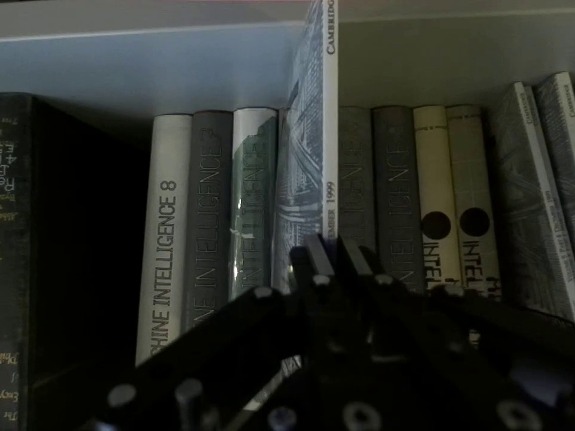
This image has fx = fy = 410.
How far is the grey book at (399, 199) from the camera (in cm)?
34.3
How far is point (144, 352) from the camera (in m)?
0.359
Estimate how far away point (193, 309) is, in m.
0.353
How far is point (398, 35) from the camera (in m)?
0.239
